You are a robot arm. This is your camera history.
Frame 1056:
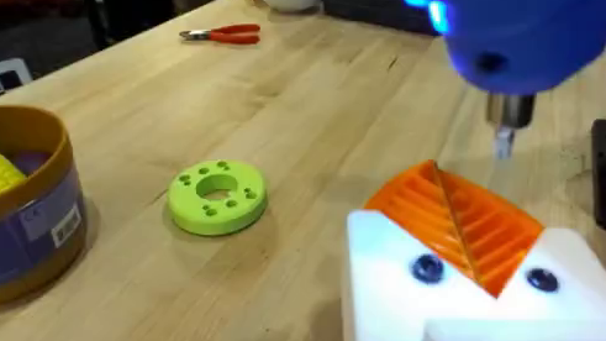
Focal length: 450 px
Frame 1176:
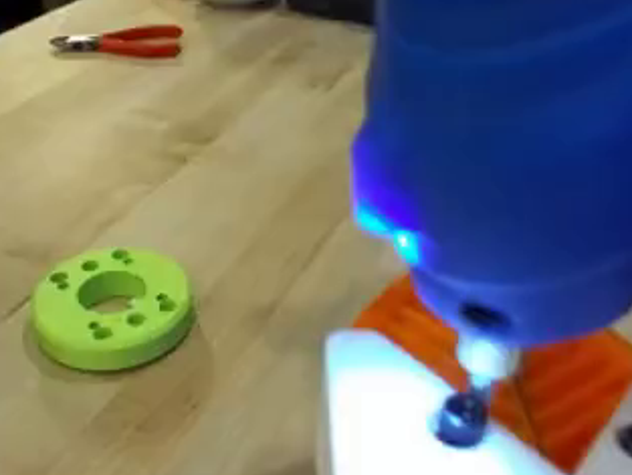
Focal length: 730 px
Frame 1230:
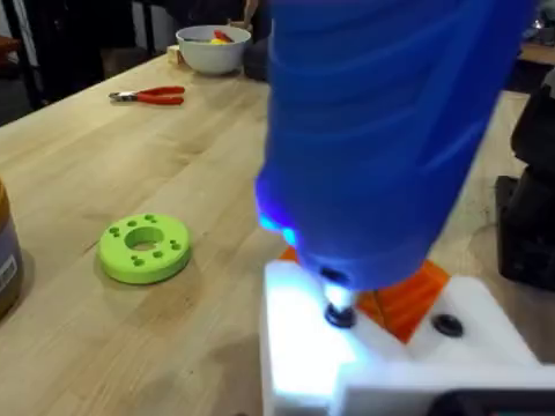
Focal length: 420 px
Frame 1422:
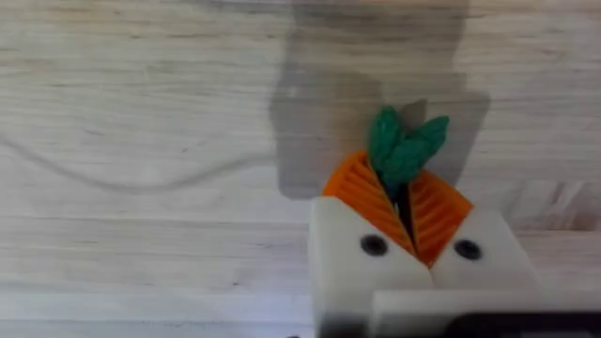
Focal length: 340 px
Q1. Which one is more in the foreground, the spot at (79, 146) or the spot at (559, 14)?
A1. the spot at (559, 14)

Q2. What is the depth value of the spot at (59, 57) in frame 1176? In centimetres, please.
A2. 72.7 cm

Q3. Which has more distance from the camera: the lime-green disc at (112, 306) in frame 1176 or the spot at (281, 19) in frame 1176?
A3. the spot at (281, 19) in frame 1176

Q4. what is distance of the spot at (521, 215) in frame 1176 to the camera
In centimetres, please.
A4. 8.9 cm

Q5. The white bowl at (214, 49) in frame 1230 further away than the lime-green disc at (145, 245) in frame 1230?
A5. yes

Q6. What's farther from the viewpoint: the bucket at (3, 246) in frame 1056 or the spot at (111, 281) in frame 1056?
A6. the spot at (111, 281) in frame 1056

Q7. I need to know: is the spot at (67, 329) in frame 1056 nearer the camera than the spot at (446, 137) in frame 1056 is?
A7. yes

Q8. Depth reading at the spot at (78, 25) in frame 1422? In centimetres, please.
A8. 13.9 cm

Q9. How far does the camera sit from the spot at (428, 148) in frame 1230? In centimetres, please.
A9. 9.7 cm

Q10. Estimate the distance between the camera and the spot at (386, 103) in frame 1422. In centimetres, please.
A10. 16.0 cm

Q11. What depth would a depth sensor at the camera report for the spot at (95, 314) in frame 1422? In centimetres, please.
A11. 25.6 cm

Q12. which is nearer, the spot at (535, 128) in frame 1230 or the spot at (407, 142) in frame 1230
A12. the spot at (407, 142) in frame 1230

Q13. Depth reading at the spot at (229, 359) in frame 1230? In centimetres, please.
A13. 32.5 cm

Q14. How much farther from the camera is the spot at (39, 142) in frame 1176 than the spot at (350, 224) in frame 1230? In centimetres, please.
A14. 48.4 cm

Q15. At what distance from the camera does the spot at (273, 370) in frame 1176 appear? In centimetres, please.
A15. 39.3 cm

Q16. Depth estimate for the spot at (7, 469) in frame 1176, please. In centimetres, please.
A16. 33.3 cm

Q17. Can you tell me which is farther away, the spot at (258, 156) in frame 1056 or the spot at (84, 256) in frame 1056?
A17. the spot at (258, 156) in frame 1056

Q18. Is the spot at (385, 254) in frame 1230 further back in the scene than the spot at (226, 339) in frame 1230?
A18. no

